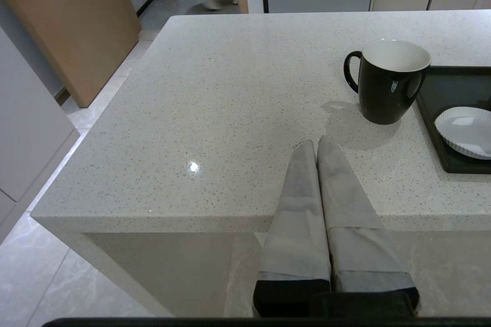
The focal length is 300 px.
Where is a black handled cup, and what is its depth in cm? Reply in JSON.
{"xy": [387, 80], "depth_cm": 37.9}
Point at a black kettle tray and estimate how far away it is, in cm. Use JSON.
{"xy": [467, 164], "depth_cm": 37.8}
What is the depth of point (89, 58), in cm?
193.1
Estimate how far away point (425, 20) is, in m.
0.683
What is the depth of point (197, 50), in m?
0.630
